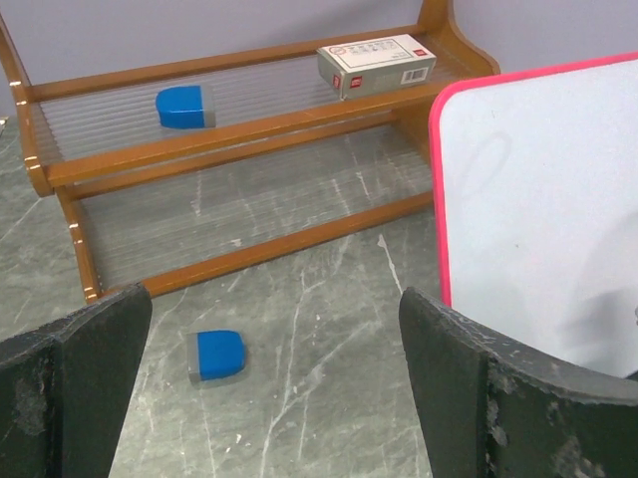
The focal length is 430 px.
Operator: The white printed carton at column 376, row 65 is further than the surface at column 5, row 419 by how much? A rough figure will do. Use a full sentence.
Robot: The distance from the camera to the white printed carton at column 376, row 65 exceeds that to the surface at column 5, row 419 by 0.37 m.
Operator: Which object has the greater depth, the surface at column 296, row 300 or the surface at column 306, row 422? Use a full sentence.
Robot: Between the surface at column 296, row 300 and the surface at column 306, row 422, the object deeper in the scene is the surface at column 296, row 300.
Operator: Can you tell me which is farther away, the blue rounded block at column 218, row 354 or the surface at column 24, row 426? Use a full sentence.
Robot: Of the blue rounded block at column 218, row 354 and the surface at column 24, row 426, the more distant from the viewpoint is the blue rounded block at column 218, row 354.
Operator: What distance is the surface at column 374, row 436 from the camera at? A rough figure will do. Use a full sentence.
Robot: From the viewpoint of this photo, the surface at column 374, row 436 is 0.39 m away.
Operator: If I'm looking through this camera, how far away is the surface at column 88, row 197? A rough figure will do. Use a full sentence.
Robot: Judging by eye, the surface at column 88, row 197 is 0.53 m from the camera.
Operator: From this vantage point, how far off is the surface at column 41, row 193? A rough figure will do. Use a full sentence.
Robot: From the viewpoint of this photo, the surface at column 41, row 193 is 0.33 m away.
